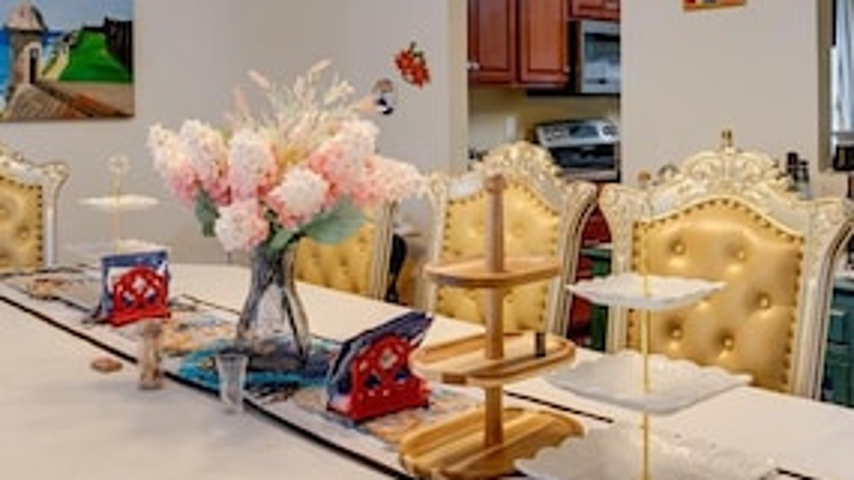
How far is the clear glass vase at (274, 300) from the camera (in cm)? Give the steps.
Edge pixels: (269, 245), (269, 370)
True size: about 23.0 cm
Size in the image = 370 - 245 = 125 px
Focal length: about 930 px
Depth = focal length * true size / size in the image = 930 * 23.0 / 125 = 171.1 cm
